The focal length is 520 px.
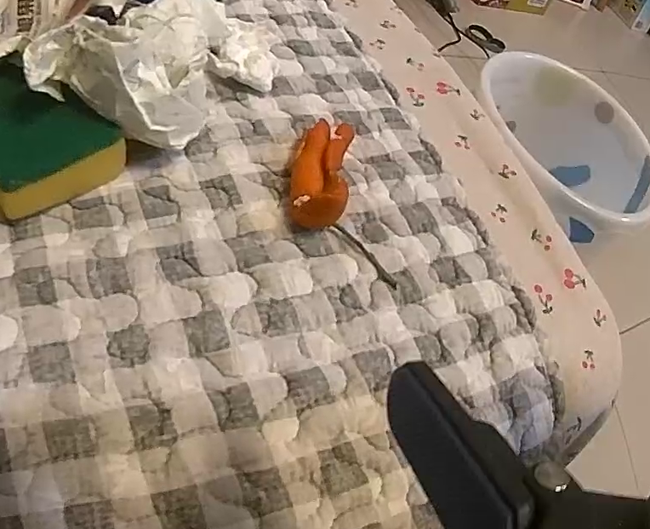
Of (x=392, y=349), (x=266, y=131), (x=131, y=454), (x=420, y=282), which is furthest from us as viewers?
(x=266, y=131)

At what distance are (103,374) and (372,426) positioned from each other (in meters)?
0.105

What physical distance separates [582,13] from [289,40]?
1.482 metres

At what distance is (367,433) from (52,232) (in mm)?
155

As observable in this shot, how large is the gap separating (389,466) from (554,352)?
11.8 cm

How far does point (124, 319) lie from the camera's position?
192 millimetres

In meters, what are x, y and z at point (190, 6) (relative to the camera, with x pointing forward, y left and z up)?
(0.219, 0.058, 0.121)

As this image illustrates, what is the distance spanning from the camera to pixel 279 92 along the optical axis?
0.284 m

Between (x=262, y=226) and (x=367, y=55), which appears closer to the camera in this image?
(x=262, y=226)

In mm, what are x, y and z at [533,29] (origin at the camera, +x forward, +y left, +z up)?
(1148, -558, 547)

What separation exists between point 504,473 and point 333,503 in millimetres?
114

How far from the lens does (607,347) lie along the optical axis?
27.0 centimetres

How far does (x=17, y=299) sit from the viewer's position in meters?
0.181

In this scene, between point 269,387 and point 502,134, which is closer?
point 269,387

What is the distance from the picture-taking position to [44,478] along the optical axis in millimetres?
150

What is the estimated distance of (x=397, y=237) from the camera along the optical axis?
0.253 meters

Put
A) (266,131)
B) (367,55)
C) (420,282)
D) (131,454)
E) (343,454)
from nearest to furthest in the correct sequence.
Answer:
1. (131,454)
2. (343,454)
3. (420,282)
4. (266,131)
5. (367,55)

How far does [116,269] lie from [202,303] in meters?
0.038

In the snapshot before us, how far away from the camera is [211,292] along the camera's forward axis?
0.688 feet

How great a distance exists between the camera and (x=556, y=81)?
1.443ft

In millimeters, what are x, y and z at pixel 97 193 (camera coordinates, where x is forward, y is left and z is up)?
(217, 101, 32)

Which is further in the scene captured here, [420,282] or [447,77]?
[447,77]

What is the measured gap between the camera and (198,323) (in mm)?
201
